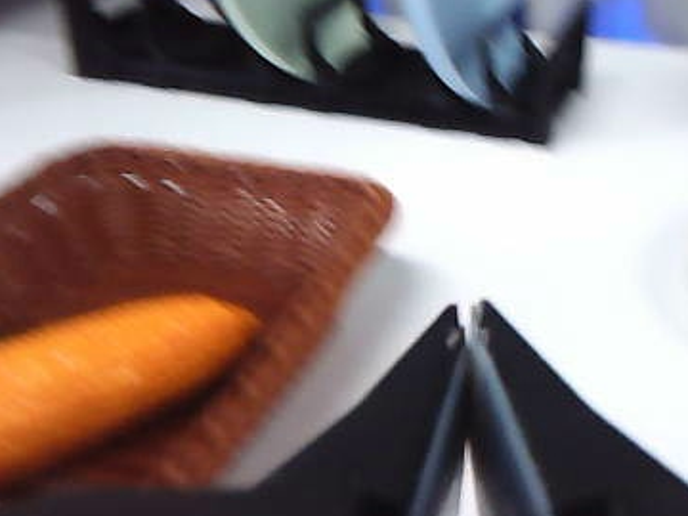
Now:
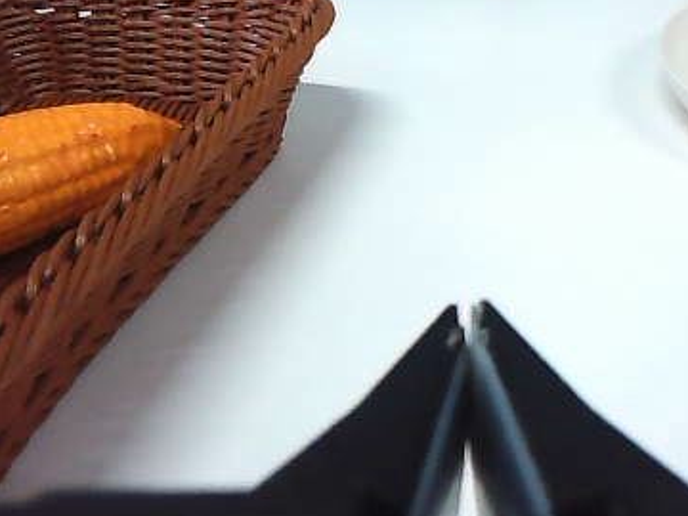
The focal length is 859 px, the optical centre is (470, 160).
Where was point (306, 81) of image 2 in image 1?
hidden
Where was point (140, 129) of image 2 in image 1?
[218, 325]
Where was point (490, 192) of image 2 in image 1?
hidden
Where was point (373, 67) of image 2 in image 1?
[425, 232]
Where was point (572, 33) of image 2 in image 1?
[612, 203]
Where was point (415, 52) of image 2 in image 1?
[464, 216]
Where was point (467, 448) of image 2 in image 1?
on the gripper
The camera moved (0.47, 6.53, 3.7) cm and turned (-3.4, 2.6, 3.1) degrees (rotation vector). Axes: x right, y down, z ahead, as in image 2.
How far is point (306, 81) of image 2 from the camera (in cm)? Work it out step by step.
In image 1: hidden, so can't triangulate
Depth ≈ 46.3 cm
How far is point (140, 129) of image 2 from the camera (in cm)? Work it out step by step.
In image 1: (218, 325)
Lens distortion: small
Corrected for the turn = (218, 325) rotated by (3.4, -2.6, -3.1) degrees = (186, 289)
Parallax in y = 289 − 129 = 160 px
Pixels from centre = 289 − 160 = 129 px
Depth = (focal length × move down − pixels from centre × move ahead) ÷ parallax = (859 × 6.53 − 129 × 3.7) ÷ 160 = (5609.27 − 477.3) ÷ 160 = 5131.97 ÷ 160 = 32.1 cm
